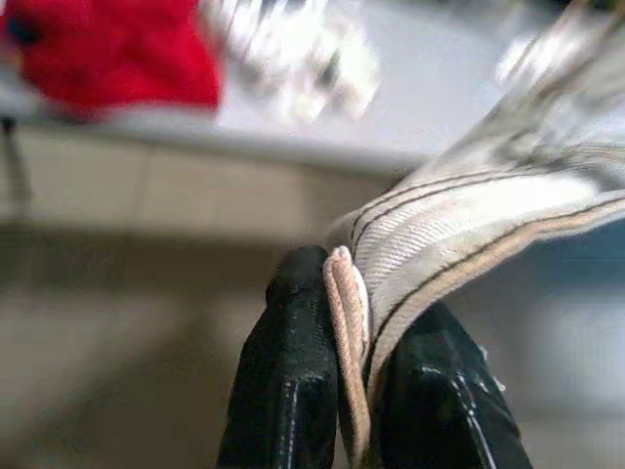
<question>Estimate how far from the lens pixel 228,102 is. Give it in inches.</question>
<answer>Approx. 13.2 in.</answer>
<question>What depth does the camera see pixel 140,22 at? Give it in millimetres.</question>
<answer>Approx. 321 mm.</answer>
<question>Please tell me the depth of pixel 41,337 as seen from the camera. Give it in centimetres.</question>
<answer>Approx. 83.7 cm.</answer>
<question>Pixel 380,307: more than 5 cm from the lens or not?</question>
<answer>Yep.</answer>
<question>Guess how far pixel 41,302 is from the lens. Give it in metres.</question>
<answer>Approx. 0.871 m.</answer>
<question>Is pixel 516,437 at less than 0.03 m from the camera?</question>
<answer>Nope.</answer>
